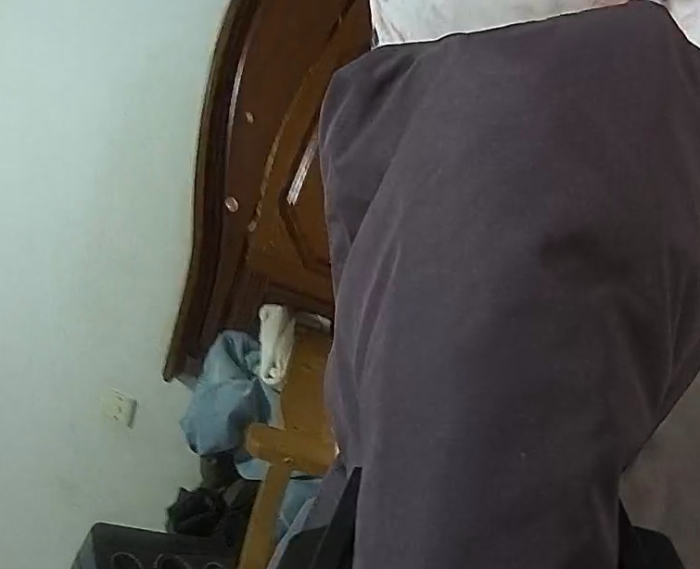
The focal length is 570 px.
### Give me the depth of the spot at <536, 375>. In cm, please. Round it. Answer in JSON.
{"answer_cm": 8}

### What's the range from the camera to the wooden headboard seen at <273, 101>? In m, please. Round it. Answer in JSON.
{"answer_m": 1.23}

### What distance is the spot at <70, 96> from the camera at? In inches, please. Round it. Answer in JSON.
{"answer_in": 49}

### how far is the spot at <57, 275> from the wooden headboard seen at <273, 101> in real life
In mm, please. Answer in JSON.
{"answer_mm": 683}

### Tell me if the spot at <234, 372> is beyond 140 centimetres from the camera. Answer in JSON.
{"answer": false}

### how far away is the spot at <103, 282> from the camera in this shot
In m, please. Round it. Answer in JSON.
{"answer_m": 1.32}

